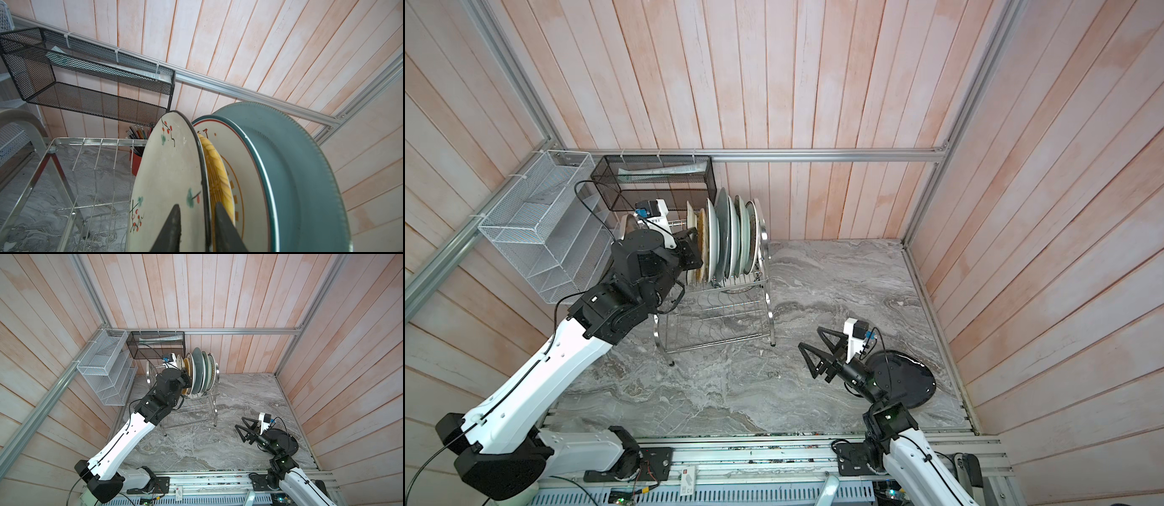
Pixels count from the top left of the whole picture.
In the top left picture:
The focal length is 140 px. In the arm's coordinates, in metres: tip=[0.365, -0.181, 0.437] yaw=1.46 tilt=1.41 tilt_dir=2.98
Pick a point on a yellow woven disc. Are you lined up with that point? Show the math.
Yellow woven disc: pixel (215, 174)
Going straight down, the gripper lands at: (196, 211)
Error right in the image ≈ 0.016 m
Error up in the image ≈ 0.029 m
Image right, in the arm's axes = (cos(yaw), sin(yaw)) = (cos(1.46), sin(1.46)) = (0.111, 0.994)
Image up, in the arm's axes = (-sin(yaw), cos(yaw)) = (-0.994, 0.111)
Move = error right × image right + error up × image up = 0.016 × (0.111, 0.994) + 0.029 × (-0.994, 0.111) = (-0.027, 0.019) m
Goal = tip + move = (0.365, -0.181) + (-0.027, 0.019) = (0.338, -0.162) m
Length of the move = √((-0.027)² + 0.019²) = 0.033 m
Lined up (within 0.02 m)? 0.033 ≥ 0.02, so no
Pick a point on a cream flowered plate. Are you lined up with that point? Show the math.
Cream flowered plate: pixel (168, 174)
Going straight down, the gripper lands at: (196, 211)
Error right in the image ≈ -0.019 m
Error up in the image ≈ 0.058 m
Image right, in the arm's axes = (cos(yaw), sin(yaw)) = (cos(1.46), sin(1.46)) = (0.111, 0.994)
Image up, in the arm's axes = (-sin(yaw), cos(yaw)) = (-0.994, 0.111)
Move = error right × image right + error up × image up = -0.019 × (0.111, 0.994) + 0.058 × (-0.994, 0.111) = (-0.060, -0.012) m
Goal = tip + move = (0.365, -0.181) + (-0.060, -0.012) = (0.305, -0.193) m
Length of the move = √((-0.060)² + (-0.012)²) = 0.061 m
Lined up (within 0.02 m)? 0.061 ≥ 0.02, so no
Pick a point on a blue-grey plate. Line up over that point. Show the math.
Blue-grey plate: pixel (294, 174)
Going straight down, the gripper lands at: (196, 211)
Error right in the image ≈ 0.082 m
Error up in the image ≈ 0.029 m
Image right, in the arm's axes = (cos(yaw), sin(yaw)) = (cos(1.46), sin(1.46)) = (0.111, 0.994)
Image up, in the arm's axes = (-sin(yaw), cos(yaw)) = (-0.994, 0.111)
Move = error right × image right + error up × image up = 0.082 × (0.111, 0.994) + 0.029 × (-0.994, 0.111) = (-0.020, 0.085) m
Goal = tip + move = (0.365, -0.181) + (-0.020, 0.085) = (0.345, -0.096) m
Length of the move = √((-0.020)² + 0.085²) = 0.087 m
Lined up before the move (within 0.02 m)? 0.087 ≥ 0.02, so no
